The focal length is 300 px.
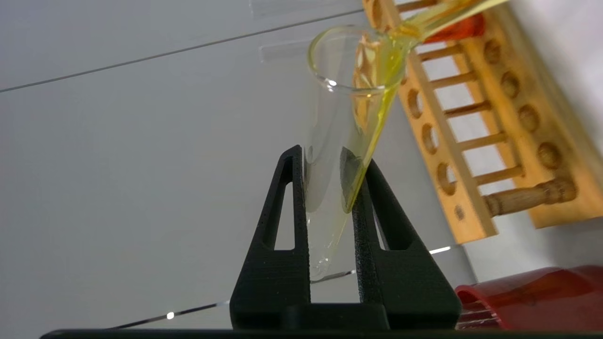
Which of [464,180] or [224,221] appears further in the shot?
[224,221]

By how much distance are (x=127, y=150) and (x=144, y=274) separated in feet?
0.60

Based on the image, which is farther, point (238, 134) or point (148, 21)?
point (148, 21)

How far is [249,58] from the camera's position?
0.50 meters

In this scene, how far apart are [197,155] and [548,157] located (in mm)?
402

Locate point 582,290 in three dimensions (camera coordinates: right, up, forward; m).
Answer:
(0.170, -0.074, 0.181)

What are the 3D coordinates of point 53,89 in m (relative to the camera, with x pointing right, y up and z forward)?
(-0.400, 0.126, 0.491)

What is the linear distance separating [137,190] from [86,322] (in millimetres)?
177

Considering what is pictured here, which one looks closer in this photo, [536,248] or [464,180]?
[464,180]

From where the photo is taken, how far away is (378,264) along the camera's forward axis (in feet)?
0.25

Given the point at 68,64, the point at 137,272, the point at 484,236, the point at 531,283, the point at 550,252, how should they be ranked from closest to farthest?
the point at 484,236, the point at 531,283, the point at 550,252, the point at 137,272, the point at 68,64

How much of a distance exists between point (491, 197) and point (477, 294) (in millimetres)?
63

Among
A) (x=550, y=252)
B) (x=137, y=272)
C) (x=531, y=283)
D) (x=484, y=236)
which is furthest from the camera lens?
(x=137, y=272)

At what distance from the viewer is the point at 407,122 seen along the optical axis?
17.41 inches

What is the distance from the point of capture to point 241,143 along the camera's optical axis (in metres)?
0.45

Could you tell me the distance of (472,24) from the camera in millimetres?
236

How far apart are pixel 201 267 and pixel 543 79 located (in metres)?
0.40

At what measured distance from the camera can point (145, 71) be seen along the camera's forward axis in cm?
49.7

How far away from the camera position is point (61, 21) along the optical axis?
1.738 feet

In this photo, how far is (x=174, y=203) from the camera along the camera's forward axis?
42.8cm

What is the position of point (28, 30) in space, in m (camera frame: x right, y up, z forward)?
(-0.469, 0.237, 0.524)

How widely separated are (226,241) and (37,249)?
0.26 m

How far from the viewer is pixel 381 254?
3.14 inches
